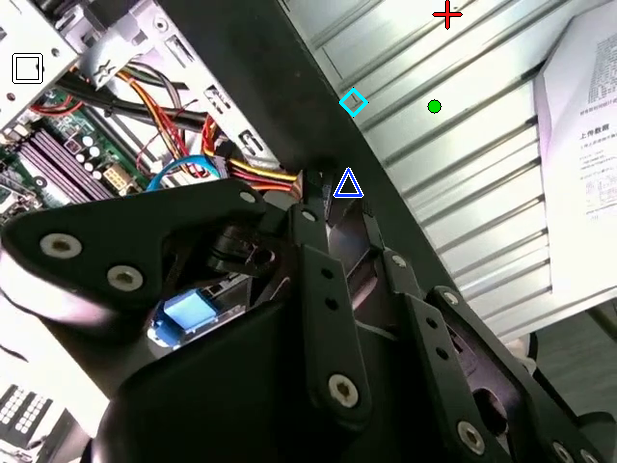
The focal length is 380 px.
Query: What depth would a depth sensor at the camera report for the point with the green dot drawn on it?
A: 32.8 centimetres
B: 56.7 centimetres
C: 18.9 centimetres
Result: A
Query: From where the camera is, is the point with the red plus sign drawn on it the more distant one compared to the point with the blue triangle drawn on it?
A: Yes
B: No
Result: A
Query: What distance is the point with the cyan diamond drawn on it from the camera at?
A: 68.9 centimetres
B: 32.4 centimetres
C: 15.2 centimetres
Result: B
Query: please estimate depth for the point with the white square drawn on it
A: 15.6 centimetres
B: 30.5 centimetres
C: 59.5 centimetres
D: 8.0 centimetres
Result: A
